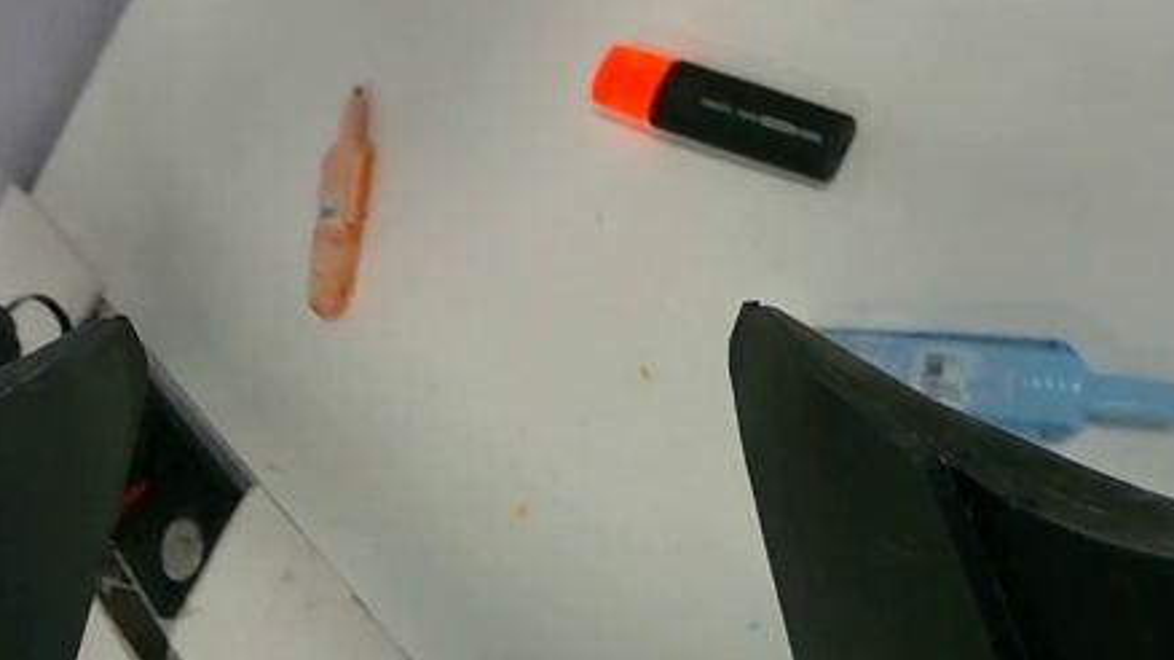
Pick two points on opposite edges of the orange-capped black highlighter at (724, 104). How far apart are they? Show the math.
True size ≈ 2.5 cm
Opposite edges: (711, 147), (733, 78)
Size in pixels = √((733 − 711)² + (147 − 78)²) = 72 px
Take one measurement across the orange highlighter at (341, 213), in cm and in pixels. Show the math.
True size ≈ 11.7 cm
Opposite edges: (328, 318), (357, 86)
Size in pixels = √((357 − 328)² + (318 − 86)²) = 234 px
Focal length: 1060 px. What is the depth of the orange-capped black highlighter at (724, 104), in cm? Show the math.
Distance = focal length × true size ÷ size in pixels = 1060 × 2.5 ÷ 72 = 36.8 cm
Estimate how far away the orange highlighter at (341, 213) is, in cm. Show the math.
Distance = focal length × true size ÷ size in pixels = 1060 × 11.7 ÷ 234 = 53.0 cm
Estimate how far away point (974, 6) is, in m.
0.339
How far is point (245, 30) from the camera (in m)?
0.626
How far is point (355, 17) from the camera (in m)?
0.558
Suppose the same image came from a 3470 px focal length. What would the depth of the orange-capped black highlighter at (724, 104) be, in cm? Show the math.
Distance = focal length × true size ÷ size in pixels = 3470 × 2.5 ÷ 72 = 120.5 cm
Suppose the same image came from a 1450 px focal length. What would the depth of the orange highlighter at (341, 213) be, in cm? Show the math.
Distance = focal length × true size ÷ size in pixels = 1450 × 11.7 ÷ 234 = 72.5 cm
